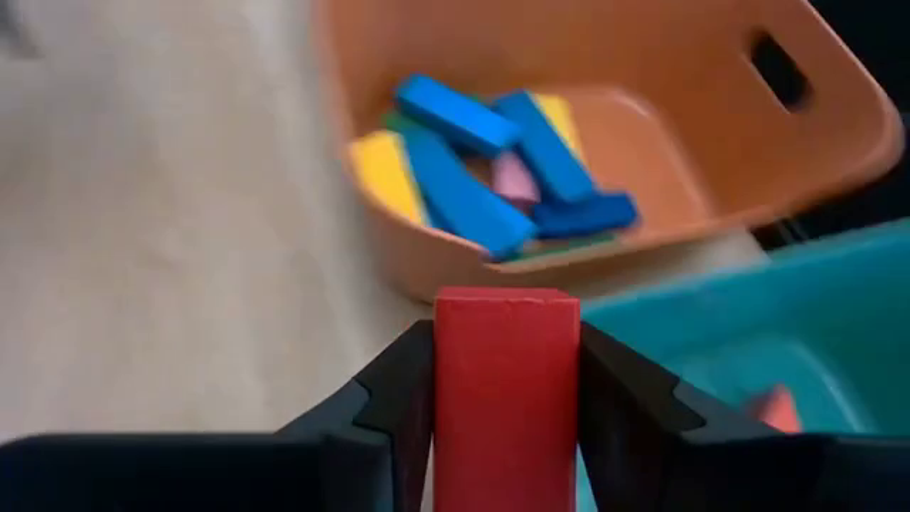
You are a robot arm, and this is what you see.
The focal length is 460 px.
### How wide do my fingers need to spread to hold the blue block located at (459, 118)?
29 mm.

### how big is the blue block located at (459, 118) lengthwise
79 mm.

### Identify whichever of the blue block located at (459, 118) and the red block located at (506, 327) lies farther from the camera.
The blue block.

